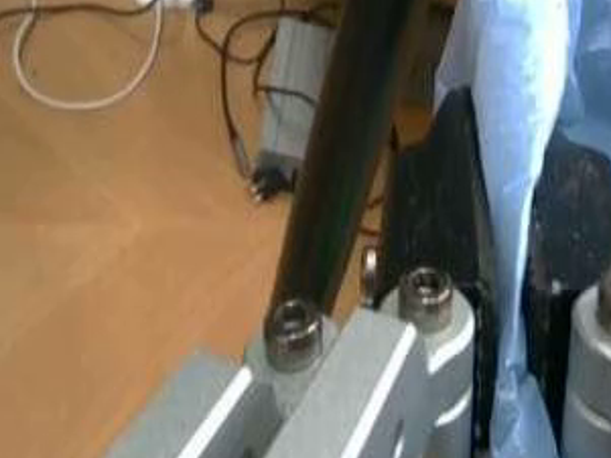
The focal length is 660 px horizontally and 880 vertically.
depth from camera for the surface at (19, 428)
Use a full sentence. From where the picture was taken, the surface at (19, 428) is about 76 cm away.
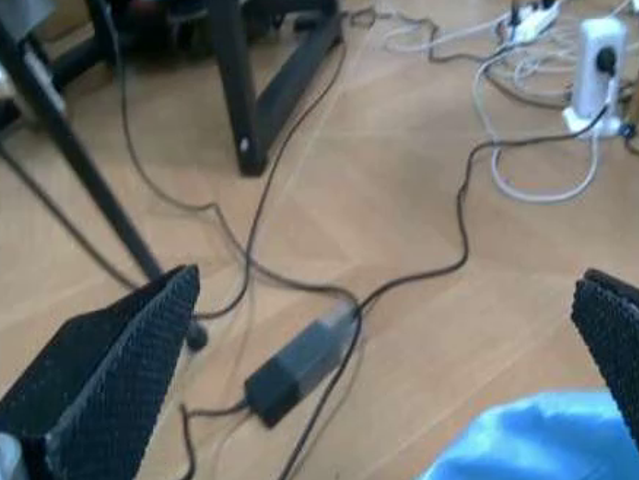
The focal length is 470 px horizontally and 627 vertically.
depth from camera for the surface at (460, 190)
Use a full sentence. From where the picture was taken, the surface at (460, 190) is about 85 cm away.
